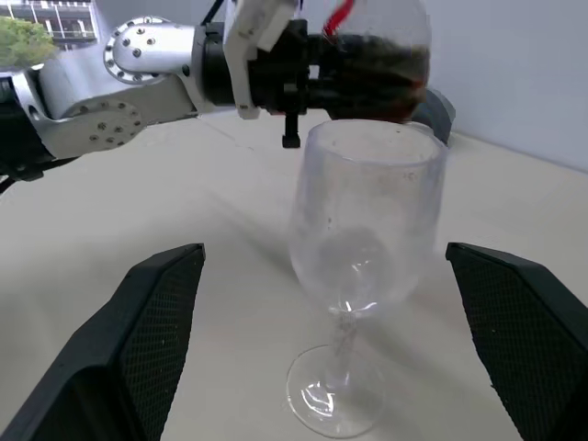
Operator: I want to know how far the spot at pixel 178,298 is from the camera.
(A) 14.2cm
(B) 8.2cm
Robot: (B)
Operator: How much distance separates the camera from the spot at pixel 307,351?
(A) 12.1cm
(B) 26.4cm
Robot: (B)
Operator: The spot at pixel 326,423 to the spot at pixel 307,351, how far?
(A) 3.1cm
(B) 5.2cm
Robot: (B)
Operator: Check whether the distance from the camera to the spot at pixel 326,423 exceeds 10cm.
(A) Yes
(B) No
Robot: (A)
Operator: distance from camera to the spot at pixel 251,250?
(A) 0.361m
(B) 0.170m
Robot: (A)
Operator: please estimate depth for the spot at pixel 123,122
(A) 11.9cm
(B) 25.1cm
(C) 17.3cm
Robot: (B)
